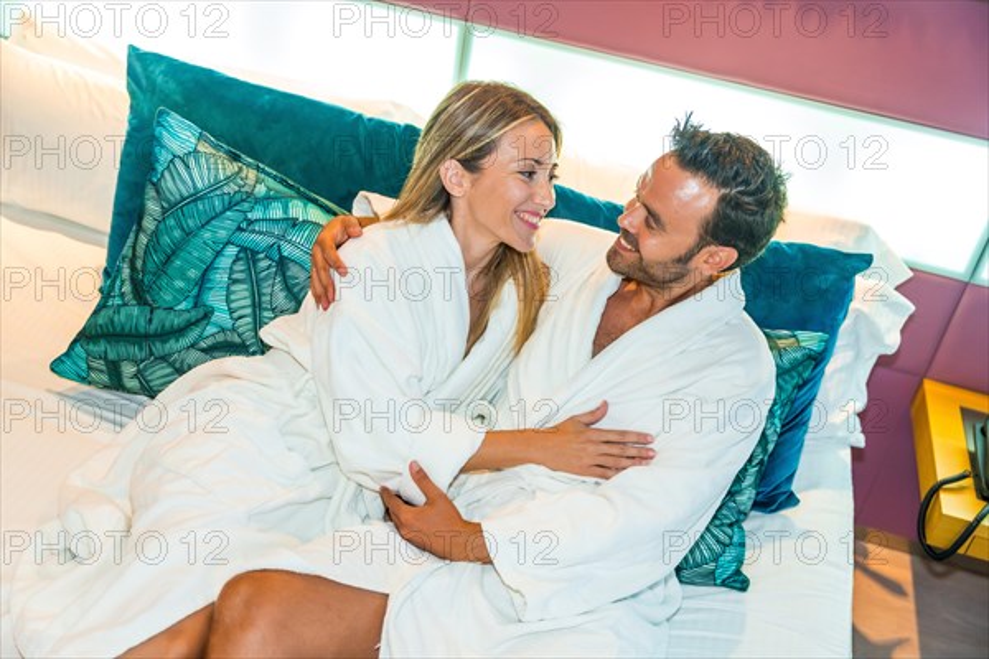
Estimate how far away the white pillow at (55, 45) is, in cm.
259.4
